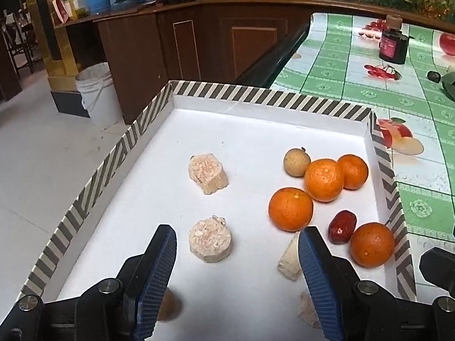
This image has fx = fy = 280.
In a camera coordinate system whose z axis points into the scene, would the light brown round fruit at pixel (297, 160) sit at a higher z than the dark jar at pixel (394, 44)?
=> no
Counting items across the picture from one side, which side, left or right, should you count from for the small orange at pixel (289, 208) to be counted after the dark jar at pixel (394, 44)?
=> right
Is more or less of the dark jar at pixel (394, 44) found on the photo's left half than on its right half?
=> less
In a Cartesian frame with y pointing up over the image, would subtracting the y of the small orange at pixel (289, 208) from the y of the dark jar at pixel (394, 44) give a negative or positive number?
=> positive
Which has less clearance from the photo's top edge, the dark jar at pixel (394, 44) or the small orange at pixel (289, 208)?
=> the dark jar
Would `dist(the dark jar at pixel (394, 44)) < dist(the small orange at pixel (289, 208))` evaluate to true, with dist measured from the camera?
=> no
